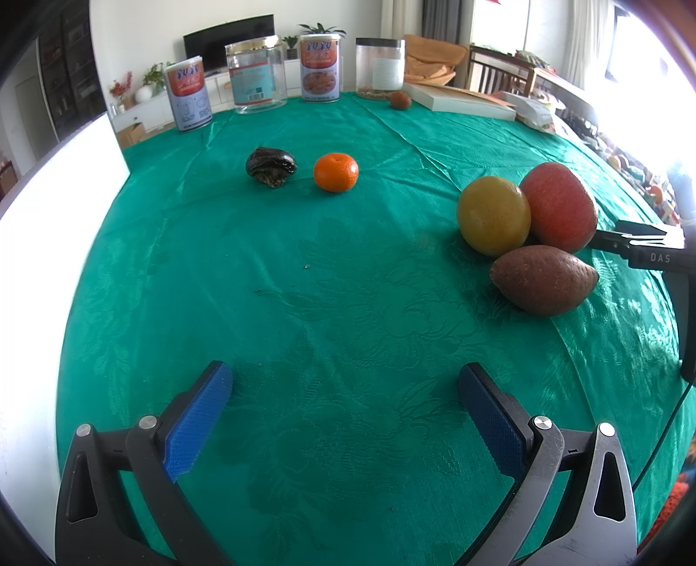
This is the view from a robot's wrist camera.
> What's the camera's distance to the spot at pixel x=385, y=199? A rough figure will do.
It's about 7 in away.
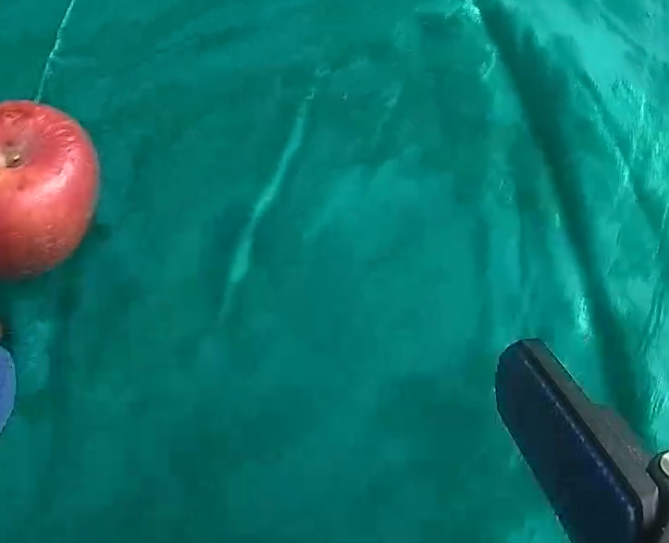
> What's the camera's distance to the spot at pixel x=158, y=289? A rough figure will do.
It's about 8 in away.
